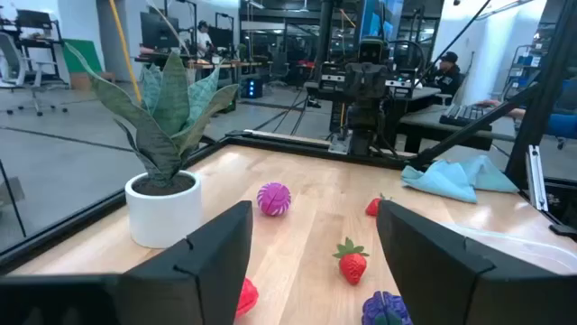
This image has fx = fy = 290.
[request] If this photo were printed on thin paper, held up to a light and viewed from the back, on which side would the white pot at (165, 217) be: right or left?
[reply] right
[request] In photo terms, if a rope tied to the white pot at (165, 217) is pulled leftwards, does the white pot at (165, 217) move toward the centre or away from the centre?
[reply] away from the centre
